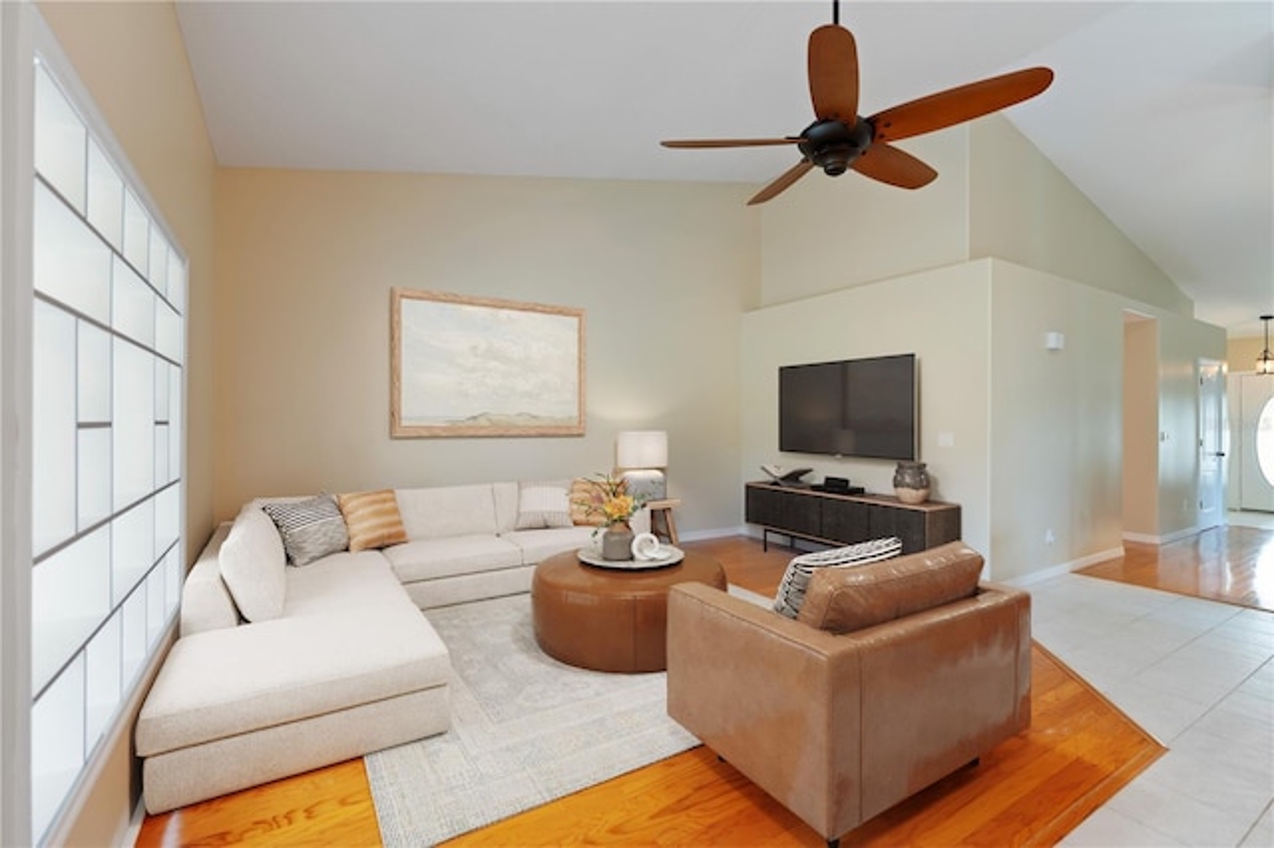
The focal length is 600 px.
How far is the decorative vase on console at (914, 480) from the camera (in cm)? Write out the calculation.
Endpoints: (911, 461), (911, 504)
Physical size ≈ 33.1 cm
Size in pixels = 504 − 461 = 43 px
Depth = focal length × physical size ÷ size in pixels = 600 × 33.1 ÷ 43 = 461.9 cm
